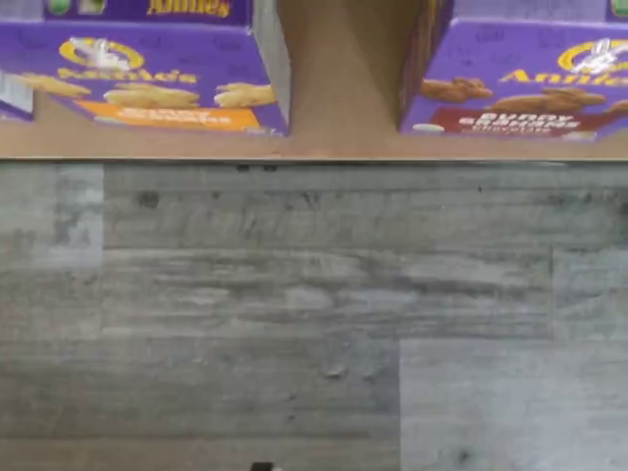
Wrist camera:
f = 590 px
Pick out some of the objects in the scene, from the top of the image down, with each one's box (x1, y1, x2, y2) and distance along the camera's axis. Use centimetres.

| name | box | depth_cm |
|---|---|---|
| purple cracker box | [400, 0, 628, 141] | 26.9 |
| purple cracker box | [0, 0, 291, 135] | 26.7 |

